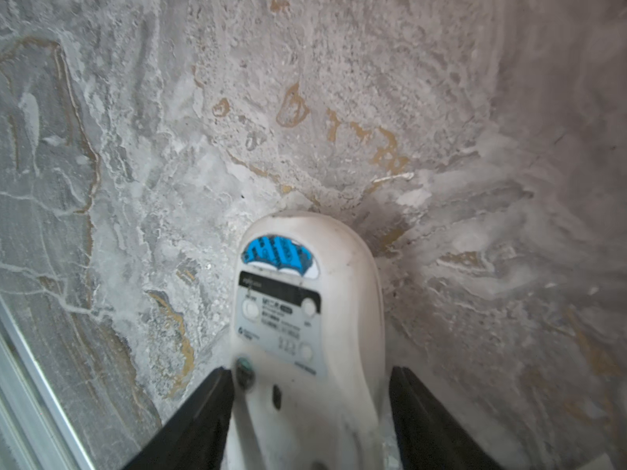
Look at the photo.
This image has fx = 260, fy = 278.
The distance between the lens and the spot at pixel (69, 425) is 0.155 m.
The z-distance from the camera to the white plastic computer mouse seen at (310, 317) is 0.074 m.
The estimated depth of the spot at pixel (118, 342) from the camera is 0.141 m.
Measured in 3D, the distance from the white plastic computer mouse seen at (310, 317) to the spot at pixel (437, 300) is 0.056 m.
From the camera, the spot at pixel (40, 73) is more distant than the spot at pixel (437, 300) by 0.038 m.
